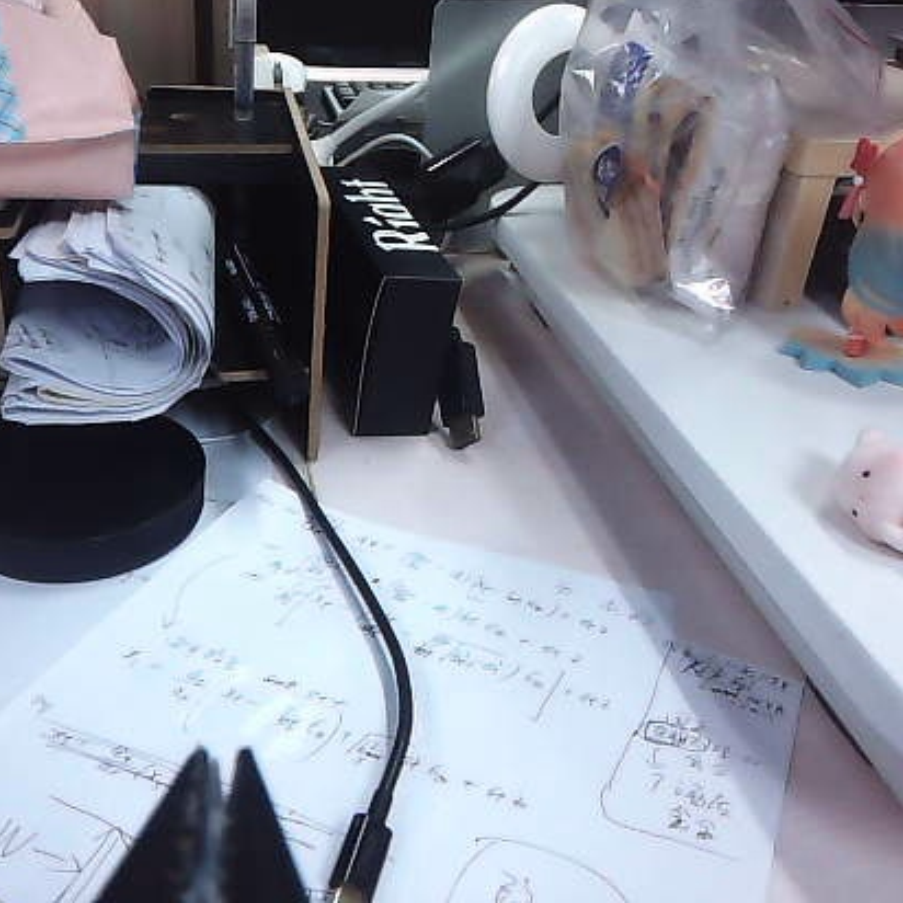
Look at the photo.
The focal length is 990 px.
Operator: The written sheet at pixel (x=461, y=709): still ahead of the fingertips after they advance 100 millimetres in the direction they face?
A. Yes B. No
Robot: A
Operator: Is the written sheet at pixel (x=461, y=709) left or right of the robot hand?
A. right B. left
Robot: A
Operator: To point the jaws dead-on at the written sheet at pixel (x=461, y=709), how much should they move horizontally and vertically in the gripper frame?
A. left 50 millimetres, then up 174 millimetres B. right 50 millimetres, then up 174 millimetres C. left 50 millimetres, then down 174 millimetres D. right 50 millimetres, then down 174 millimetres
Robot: D
